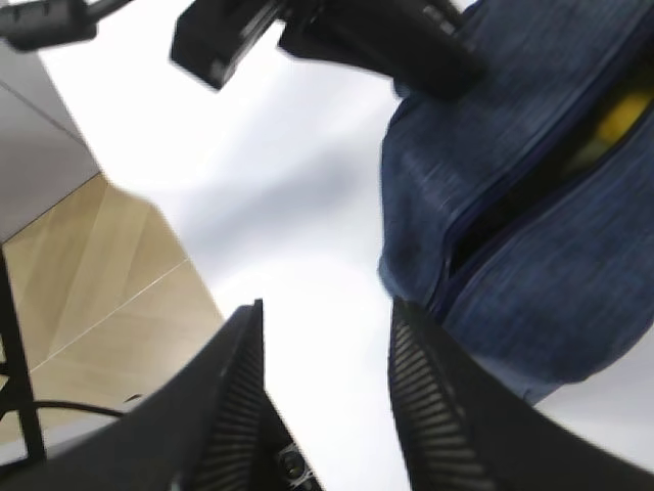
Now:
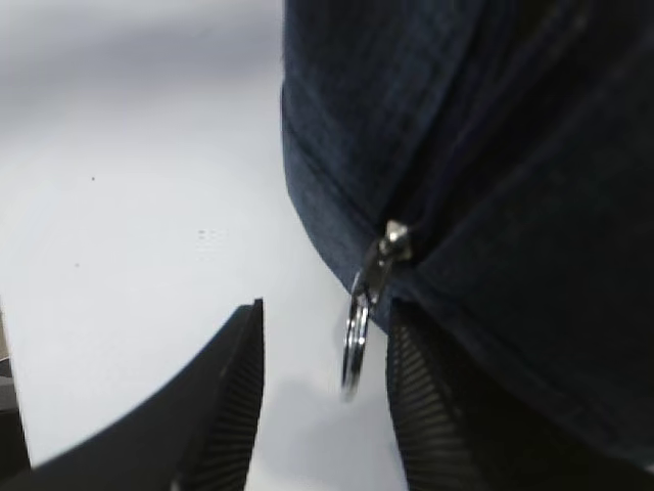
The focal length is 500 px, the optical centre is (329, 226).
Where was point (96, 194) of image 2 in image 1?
[270, 283]
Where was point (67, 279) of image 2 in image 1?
[272, 333]
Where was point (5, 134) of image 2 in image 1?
[211, 257]
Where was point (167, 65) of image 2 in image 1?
[284, 193]
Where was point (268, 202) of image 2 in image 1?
[362, 268]
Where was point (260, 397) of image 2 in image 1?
on the gripper
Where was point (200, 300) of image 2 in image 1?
[341, 332]
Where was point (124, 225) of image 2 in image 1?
[290, 298]
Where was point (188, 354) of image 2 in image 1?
[343, 361]
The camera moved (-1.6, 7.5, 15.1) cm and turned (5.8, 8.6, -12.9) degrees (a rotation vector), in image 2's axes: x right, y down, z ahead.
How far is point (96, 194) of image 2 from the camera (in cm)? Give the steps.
Match in image 1: (270, 283)
Lens distortion: small
Corrected for the turn = (270, 283) rotated by (-5.8, -8.6, 12.9) degrees = (173, 313)
Parallax in y = 313 - 194 = 119 px
Pixels from centre = 313 - 226 = 87 px
Depth = (focal length * move down - pixels from centre * move ahead) / parallax = (500 * 7.5 - 87 * 15.1) / 119 = (3750 - 1313.7) / 119 = 2436.3 / 119 = 20.5 cm
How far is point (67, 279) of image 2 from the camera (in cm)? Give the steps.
Match in image 1: (272, 333)
Lens distortion: small
Corrected for the turn = (272, 333) rotated by (-5.8, -8.6, 12.9) degrees = (162, 366)
Parallax in x = 162 - 67 = 95 px
Pixels from centre = 162 - 329 = -167 px
Depth = (focal length * move right - pixels from centre * move ahead) / parallax = (500 * (-1.6) - (-167) * 15.1) / 95 = (-800 - (-2521.7)) / 95 = 1721.7 / 95 = 18.1 cm
